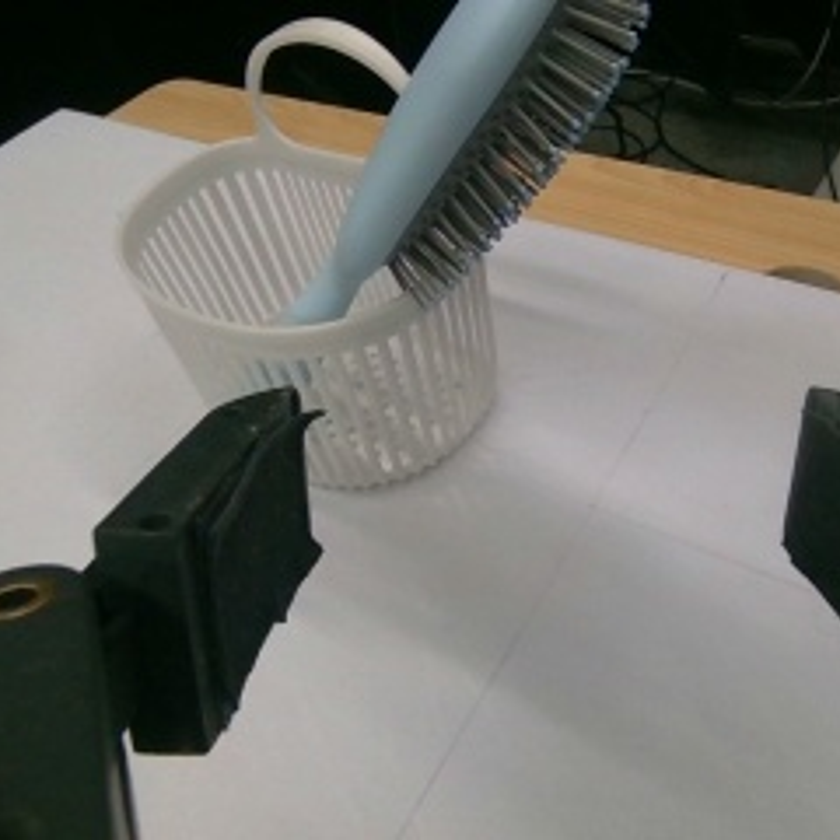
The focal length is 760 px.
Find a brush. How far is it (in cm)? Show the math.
Location: (519, 71)
Endpoints: (389, 117), (525, 202)
Size in the image = sqrt((525 - 389)^2 + (202 - 117)^2) = 160 px
Real size: about 4.0 cm
Depth = focal length * real size / size in the image = 760 * 4.0 / 160 = 19.0 cm
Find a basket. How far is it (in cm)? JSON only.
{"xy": [229, 225], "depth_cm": 32.4}
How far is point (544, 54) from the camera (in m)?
0.170
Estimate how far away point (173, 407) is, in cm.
34.6
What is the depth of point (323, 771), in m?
0.231
